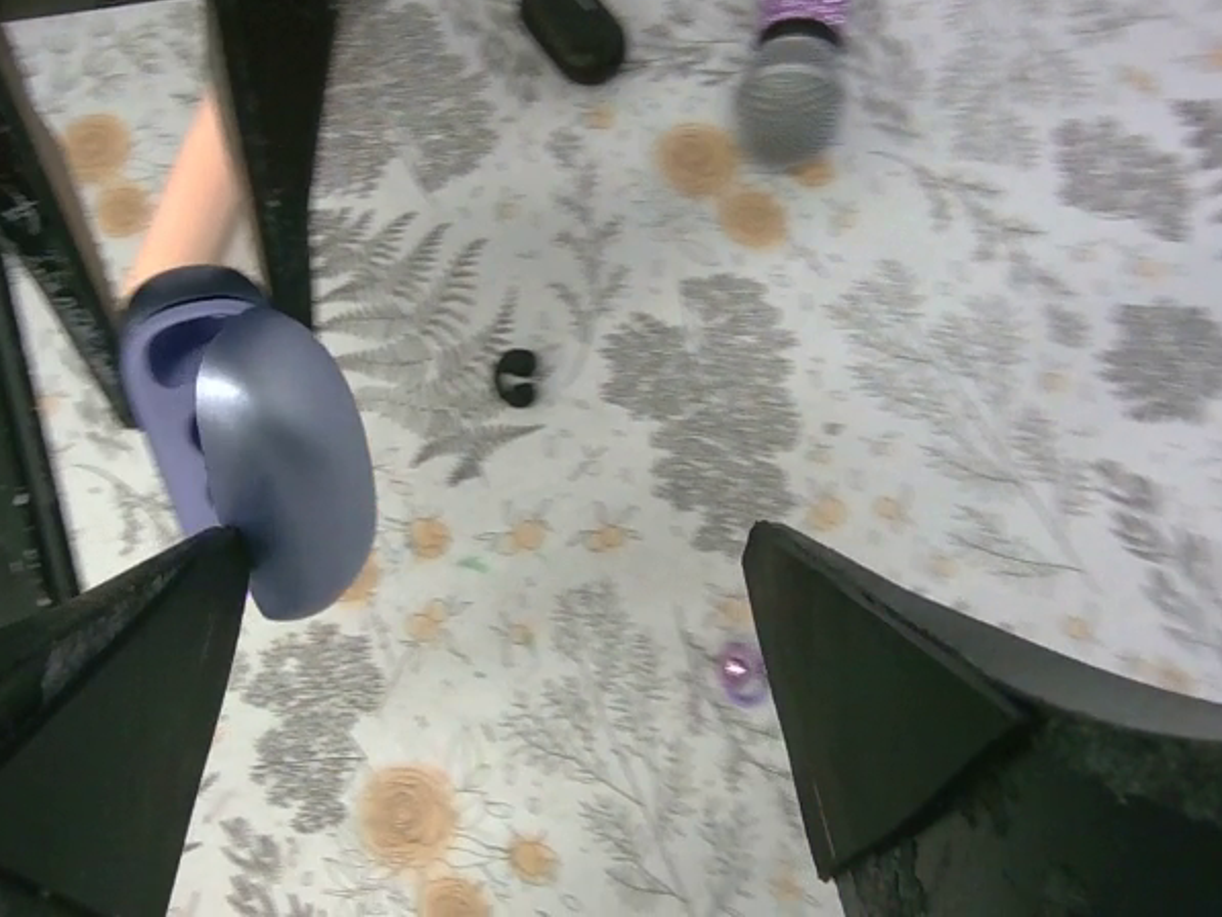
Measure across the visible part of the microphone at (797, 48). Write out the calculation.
Physical size ~ 3.7 cm
Edges: (758, 45), (841, 52)
Size in the image = sqrt((841 - 758)**2 + (52 - 45)**2) = 83 px
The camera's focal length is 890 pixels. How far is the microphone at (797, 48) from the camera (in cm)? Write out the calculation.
Distance from the camera = focal length * physical size / size in the image = 890 * 3.7 / 83 = 39.7 cm
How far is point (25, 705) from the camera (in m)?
0.08
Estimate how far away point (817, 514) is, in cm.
38.4
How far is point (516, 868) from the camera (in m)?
0.36
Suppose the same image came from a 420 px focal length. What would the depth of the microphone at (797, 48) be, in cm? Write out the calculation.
Distance from the camera = focal length * physical size / size in the image = 420 * 3.7 / 83 = 18.7 cm
